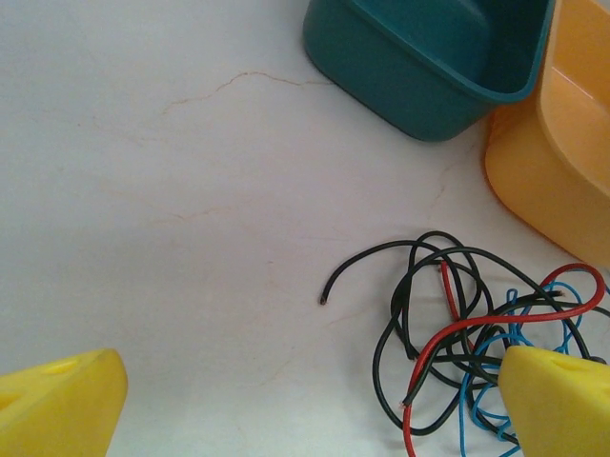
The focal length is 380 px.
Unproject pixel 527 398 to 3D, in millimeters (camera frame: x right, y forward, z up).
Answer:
(50, 83, -38)

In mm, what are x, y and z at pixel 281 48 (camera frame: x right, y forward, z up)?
(-17, 264, 128)

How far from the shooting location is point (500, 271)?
256 millimetres

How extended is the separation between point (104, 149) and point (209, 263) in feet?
0.260

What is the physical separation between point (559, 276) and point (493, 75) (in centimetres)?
16.7

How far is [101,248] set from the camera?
171 mm

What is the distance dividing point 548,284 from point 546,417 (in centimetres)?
21.6

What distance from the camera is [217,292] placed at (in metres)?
0.182

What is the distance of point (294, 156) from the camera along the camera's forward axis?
0.757ft

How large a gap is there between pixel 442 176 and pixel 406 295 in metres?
0.109

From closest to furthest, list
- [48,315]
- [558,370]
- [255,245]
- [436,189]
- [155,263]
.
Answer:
1. [558,370]
2. [48,315]
3. [155,263]
4. [255,245]
5. [436,189]

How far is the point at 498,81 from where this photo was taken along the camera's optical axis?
0.283m

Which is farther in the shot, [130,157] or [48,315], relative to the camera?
[130,157]

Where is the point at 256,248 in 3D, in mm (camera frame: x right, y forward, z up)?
(-26, 198, -11)

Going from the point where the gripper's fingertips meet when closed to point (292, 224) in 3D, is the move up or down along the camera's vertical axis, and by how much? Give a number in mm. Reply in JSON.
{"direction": "up", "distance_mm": 37}

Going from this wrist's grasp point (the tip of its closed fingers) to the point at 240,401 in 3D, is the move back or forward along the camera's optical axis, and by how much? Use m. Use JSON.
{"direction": "forward", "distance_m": 0.073}

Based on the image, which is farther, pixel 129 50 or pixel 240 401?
pixel 129 50

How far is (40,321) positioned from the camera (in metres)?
0.152

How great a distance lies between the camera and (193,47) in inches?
9.29

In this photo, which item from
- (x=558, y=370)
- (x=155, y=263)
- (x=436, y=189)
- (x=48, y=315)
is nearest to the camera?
(x=558, y=370)

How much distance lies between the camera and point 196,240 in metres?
0.189

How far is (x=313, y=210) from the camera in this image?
0.723 ft

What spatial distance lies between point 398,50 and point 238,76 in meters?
0.100

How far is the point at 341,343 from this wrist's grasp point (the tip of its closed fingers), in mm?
106

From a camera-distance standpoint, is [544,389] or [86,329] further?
[86,329]

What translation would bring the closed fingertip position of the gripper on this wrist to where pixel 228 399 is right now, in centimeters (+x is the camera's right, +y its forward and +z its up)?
(-3.6, 7.2, -4.1)

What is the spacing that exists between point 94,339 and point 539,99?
284mm
